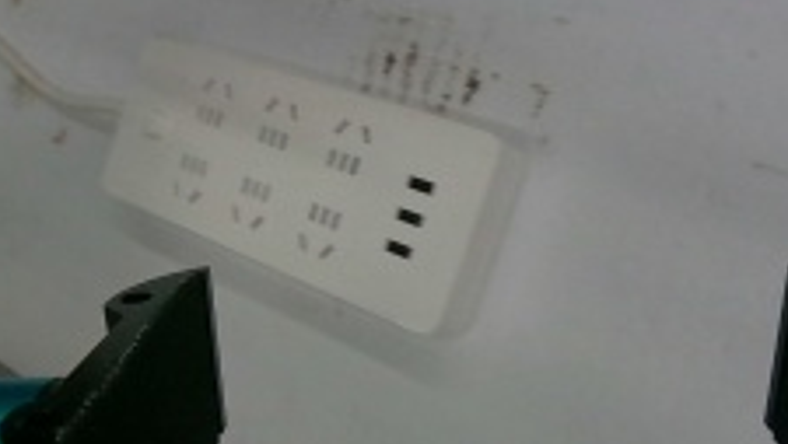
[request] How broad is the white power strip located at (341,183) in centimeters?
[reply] It measures about 8.5cm.
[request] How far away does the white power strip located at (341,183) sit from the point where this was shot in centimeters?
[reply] It's 33.5cm away.
